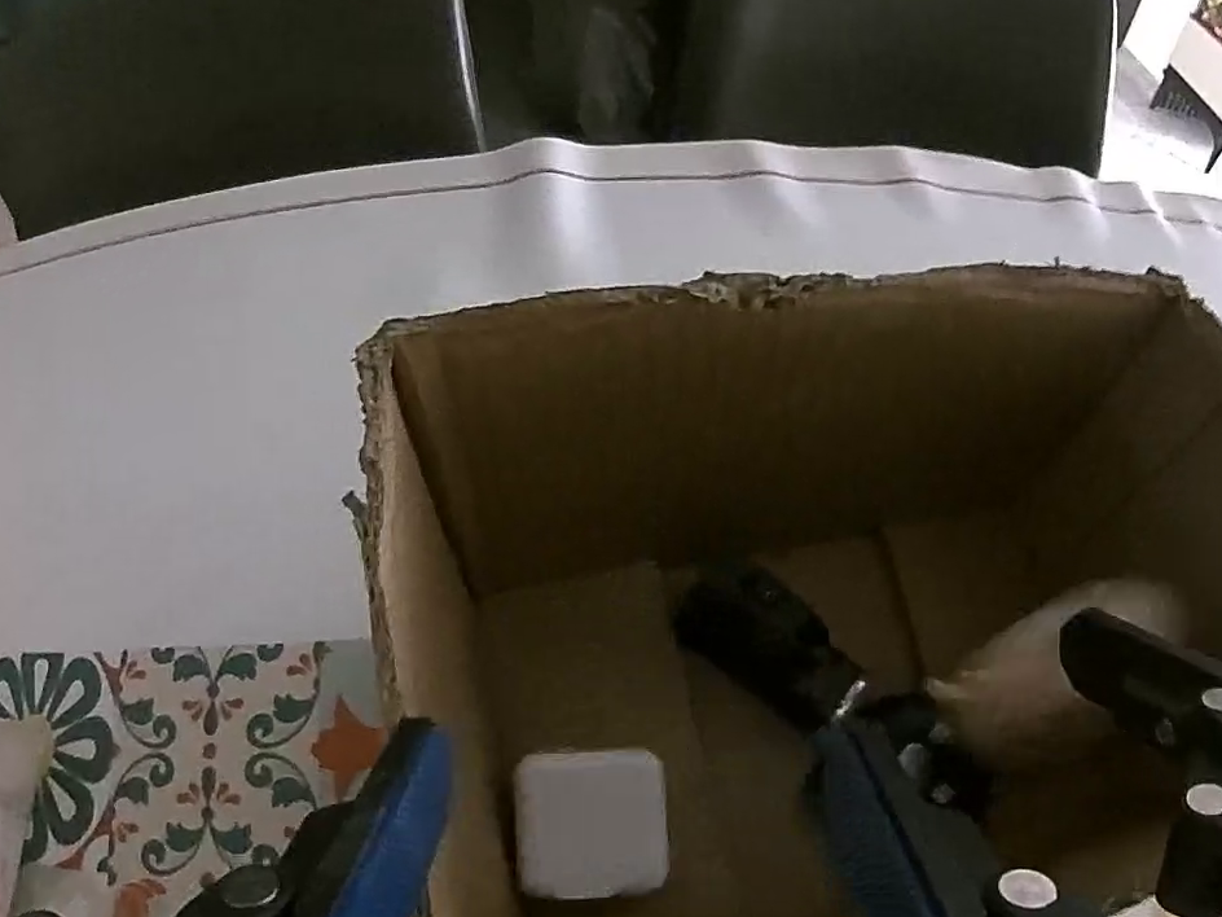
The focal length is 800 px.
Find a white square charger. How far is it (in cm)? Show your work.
Position in the image: (589, 824)
Opposite edges: (514, 829), (665, 821)
Span in pixels = √((665 - 514)² + (829 - 821)²) = 151 px
Actual span ≈ 4.5 cm
Depth = focal length × actual span / span in pixels = 800 × 4.5 / 151 = 23.8 cm
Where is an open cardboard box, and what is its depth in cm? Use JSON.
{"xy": [776, 420], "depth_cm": 22.0}
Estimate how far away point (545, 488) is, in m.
0.230
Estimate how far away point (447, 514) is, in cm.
23.0
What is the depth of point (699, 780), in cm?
26.1
